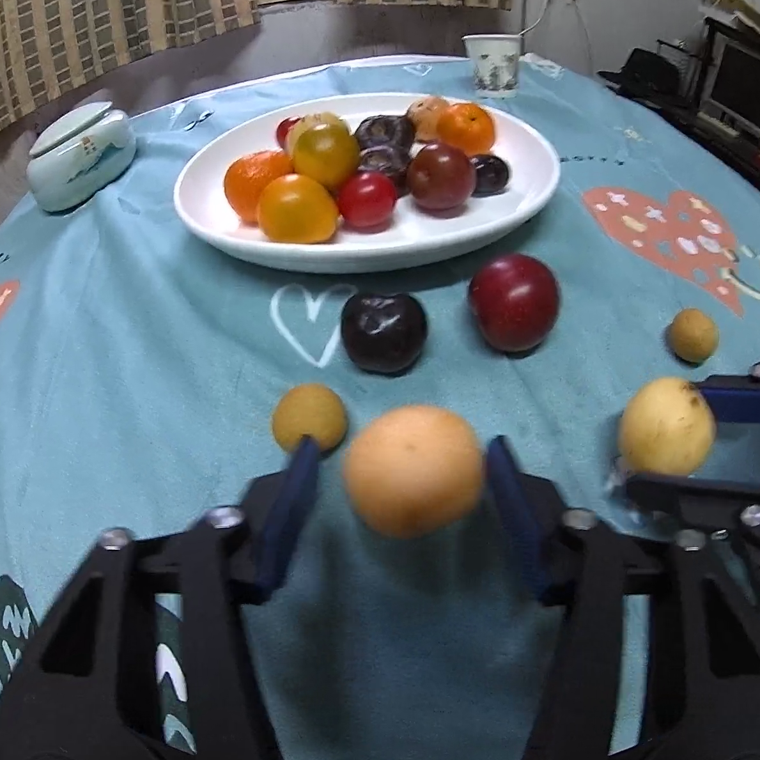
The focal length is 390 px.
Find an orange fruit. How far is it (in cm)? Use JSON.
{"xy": [413, 471], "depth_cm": 10.7}
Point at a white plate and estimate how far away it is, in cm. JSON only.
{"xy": [520, 218], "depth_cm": 17.3}
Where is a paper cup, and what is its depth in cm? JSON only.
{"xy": [491, 65], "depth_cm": 37.2}
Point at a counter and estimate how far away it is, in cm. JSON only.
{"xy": [101, 333], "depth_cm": 17.1}
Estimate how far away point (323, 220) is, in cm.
18.7
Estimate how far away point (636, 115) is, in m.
0.378
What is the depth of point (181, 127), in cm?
38.1
